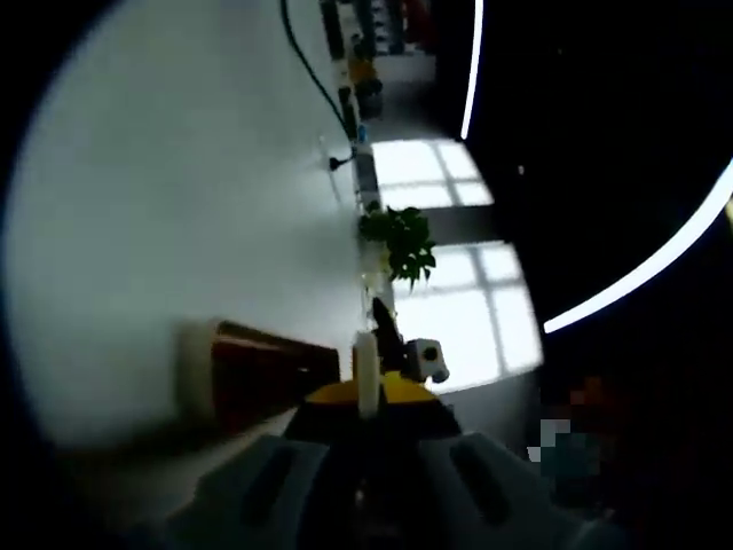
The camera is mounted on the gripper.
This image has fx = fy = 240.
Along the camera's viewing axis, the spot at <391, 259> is 1038 millimeters out.
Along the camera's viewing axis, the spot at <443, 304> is 2599 millimeters out.
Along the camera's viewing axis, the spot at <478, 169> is 3418 millimeters out.
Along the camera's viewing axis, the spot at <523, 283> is 2593 millimeters out.
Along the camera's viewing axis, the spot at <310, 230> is 395 millimeters out.
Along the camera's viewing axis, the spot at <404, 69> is 3437 millimeters out.
